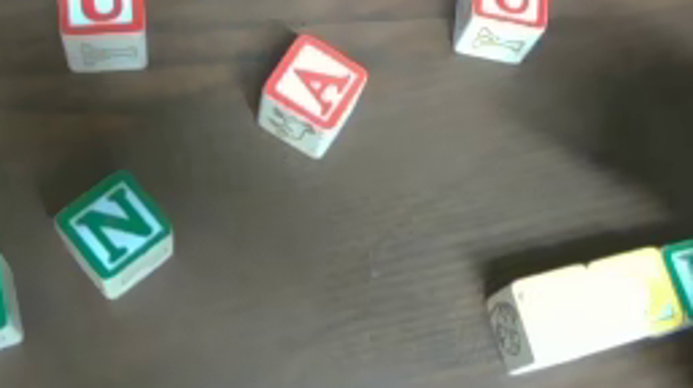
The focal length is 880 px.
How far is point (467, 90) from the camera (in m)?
0.36
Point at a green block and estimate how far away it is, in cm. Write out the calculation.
Pixel: (114, 224)
Edges: (78, 262), (154, 206)
Apparent size = √((154 − 78)² + (262 − 206)²) = 94 px
True size ≈ 3.0 cm
Distance from the camera = focal length × true size / apparent size = 880 × 3.0 / 94 = 28.1 cm
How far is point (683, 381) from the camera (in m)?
0.33
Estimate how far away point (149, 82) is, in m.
0.34
